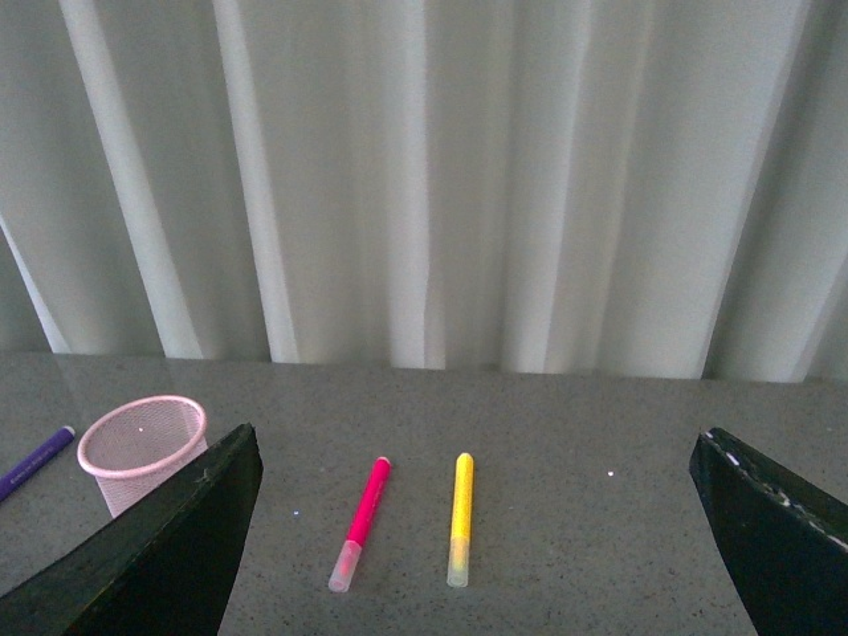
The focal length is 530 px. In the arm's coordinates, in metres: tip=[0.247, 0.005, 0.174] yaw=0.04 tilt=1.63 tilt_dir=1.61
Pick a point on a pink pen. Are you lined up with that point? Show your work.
Pink pen: at (349, 557)
Going straight down, the gripper lands: below the picture
Offset right in the picture ≈ -0.074 m
Offset up in the picture ≈ 0.199 m
Picture right, in the arm's axes = (cos(yaw), sin(yaw)) = (cos(0.04), sin(0.04)) = (0.999, 0.040)
Picture up, in the arm's axes = (-sin(yaw), cos(yaw)) = (-0.040, 0.999)
Move = offset right · picture right + offset up · picture up = -0.074 · (0.999, 0.040) + 0.199 · (-0.040, 0.999) = (-0.082, 0.196) m
New position = tip + move = (0.247, 0.005) + (-0.082, 0.196) = (0.165, 0.201) m
Length of the move = √((-0.082)² + 0.196²) = 0.212 m
Lined up (within 0.02 m)? 0.212 ≥ 0.02, so no
